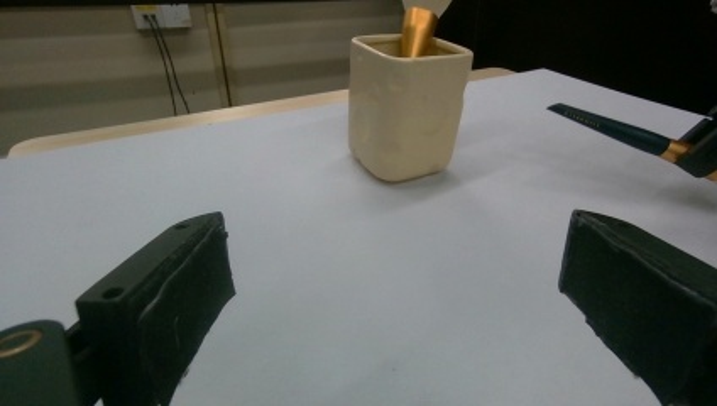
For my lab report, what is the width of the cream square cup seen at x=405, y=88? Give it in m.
Approx. 0.095 m

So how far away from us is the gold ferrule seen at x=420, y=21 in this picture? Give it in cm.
Approx. 31.2 cm

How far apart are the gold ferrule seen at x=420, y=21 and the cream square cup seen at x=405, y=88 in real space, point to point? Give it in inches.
Approx. 3.3 in

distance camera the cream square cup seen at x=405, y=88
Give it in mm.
Approx. 271 mm

